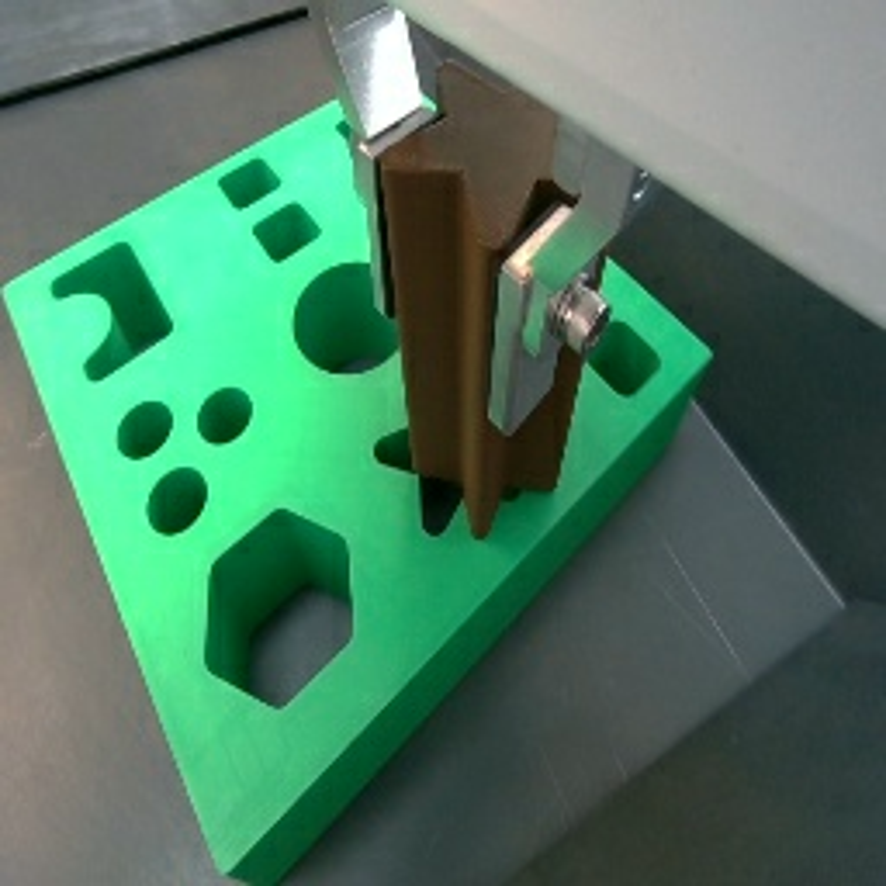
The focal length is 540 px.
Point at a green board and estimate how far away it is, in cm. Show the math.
Pixel: (216, 375)
Edges: (66, 250), (493, 634)
Span in the image = √((493 − 66)² + (634 − 250)²) = 574 px
Real span ≈ 24.5 cm
Distance from the camera = focal length × real span ÷ span in the image = 540 × 24.5 ÷ 574 = 23.0 cm
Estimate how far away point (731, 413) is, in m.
0.26
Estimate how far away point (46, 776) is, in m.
0.21
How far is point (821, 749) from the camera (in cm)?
17.8
